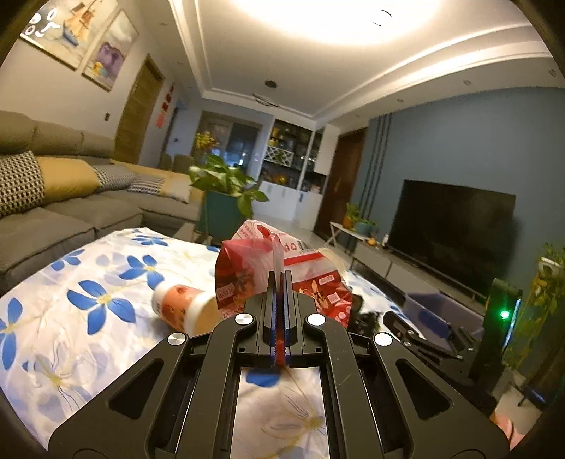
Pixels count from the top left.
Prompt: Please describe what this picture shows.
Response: A black gripper holds a red and white crinkled item above a table with a floral cover, in a living room with a grey sofa and a wall-mounted screen.

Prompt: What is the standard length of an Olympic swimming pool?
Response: 50 metres

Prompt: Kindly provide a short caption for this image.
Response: A gripper at work over a table in a furnished living room.

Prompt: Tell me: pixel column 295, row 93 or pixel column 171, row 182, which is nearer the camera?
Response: pixel column 171, row 182

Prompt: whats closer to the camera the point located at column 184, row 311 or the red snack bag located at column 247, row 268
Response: the red snack bag

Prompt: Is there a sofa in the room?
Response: Yes, a sofa stands along the left side of the room.

